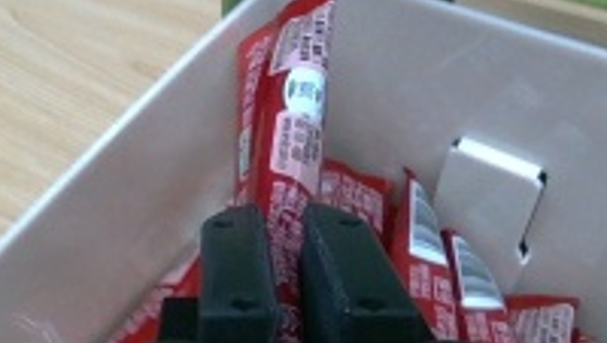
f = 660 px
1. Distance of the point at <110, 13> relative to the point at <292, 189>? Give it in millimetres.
267
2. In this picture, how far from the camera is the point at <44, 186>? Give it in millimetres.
280
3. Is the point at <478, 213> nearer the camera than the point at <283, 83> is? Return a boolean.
false
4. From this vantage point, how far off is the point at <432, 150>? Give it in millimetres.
192
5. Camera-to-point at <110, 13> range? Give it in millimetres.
357
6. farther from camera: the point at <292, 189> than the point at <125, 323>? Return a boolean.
false
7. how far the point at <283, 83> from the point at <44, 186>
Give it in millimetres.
174
